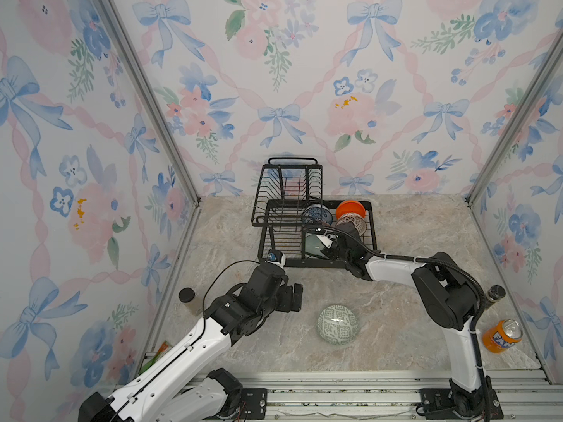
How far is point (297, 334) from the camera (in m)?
0.870
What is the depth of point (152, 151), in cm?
96.8
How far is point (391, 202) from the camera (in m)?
1.234
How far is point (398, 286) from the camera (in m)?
0.977
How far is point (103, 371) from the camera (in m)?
0.734
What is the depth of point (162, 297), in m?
0.996
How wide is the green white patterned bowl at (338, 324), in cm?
11.7
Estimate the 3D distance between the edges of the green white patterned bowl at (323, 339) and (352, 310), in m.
0.118
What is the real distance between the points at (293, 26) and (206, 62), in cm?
27.5
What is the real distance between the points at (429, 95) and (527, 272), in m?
0.657
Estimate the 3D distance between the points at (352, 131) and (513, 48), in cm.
50.6
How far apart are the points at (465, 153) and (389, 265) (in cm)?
68.9
